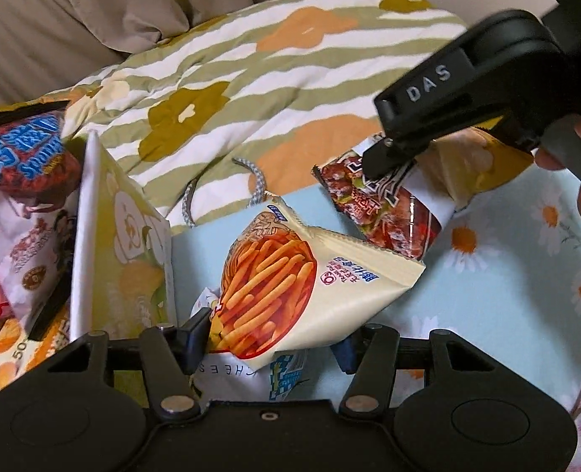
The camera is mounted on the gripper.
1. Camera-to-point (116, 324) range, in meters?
0.132
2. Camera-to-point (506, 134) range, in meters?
0.133
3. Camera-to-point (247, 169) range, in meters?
0.523
